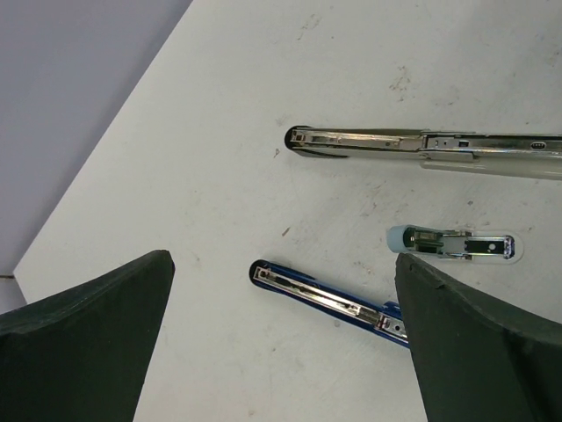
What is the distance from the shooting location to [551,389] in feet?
0.18

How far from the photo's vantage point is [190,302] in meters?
0.46

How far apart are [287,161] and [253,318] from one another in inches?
7.00

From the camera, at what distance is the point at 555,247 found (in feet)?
0.95

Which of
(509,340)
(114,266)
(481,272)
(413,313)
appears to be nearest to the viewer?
(509,340)

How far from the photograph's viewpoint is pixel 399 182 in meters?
0.36

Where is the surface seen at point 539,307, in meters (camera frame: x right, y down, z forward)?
(0.204, 0.076, 0.288)

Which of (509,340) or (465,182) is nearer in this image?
(509,340)

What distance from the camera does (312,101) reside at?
0.43 m

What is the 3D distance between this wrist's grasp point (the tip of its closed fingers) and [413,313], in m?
0.05

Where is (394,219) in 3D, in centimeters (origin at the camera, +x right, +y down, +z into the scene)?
(10.8, 0.8, 35.8)

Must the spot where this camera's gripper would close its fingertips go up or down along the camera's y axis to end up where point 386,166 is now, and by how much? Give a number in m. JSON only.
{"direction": "up", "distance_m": 0.062}

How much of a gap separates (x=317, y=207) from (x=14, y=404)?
345mm

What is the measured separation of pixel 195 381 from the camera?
439mm

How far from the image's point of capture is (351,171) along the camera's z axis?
0.39 m

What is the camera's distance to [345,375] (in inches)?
13.97

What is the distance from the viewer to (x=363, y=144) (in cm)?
36.2

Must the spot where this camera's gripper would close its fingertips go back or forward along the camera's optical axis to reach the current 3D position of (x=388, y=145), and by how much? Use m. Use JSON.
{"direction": "forward", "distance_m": 0.200}

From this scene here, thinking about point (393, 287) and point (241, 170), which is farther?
point (241, 170)

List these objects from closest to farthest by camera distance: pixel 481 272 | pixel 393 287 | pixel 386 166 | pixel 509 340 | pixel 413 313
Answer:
pixel 509 340, pixel 413 313, pixel 481 272, pixel 393 287, pixel 386 166

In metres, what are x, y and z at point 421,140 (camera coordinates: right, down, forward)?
(0.125, -0.063, 0.333)

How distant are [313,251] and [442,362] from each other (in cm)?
29.6

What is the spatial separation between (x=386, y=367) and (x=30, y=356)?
323 mm

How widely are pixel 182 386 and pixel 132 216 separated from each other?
0.24 m

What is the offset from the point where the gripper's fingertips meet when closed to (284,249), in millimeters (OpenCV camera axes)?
(3, 22, 262)

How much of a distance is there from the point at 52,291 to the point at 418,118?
0.59 metres

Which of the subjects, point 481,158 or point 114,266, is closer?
point 481,158
